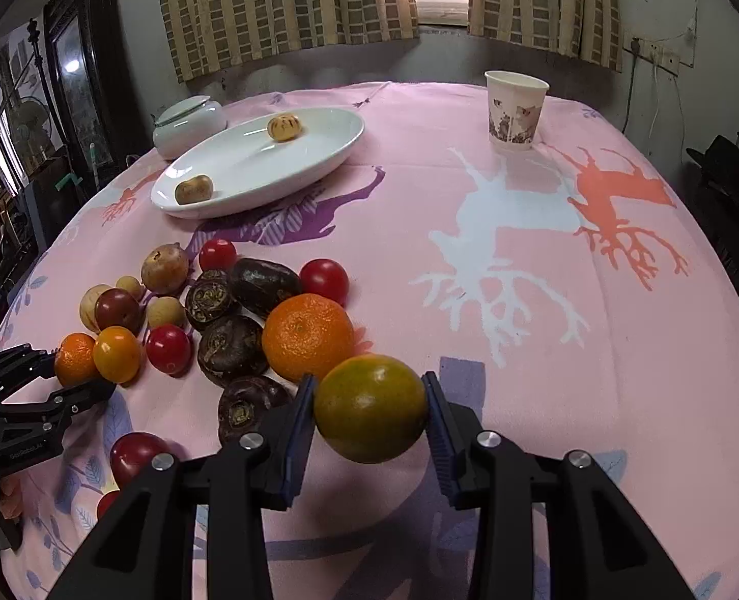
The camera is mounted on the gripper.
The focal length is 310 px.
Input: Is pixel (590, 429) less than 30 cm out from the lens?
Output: Yes
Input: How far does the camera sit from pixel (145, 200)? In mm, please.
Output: 338 mm
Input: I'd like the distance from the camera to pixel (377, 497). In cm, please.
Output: 11.6 cm
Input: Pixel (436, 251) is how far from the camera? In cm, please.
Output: 20.5 cm
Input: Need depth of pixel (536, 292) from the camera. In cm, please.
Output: 17.0 cm
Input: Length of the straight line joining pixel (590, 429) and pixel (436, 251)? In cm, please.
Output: 14.6 cm
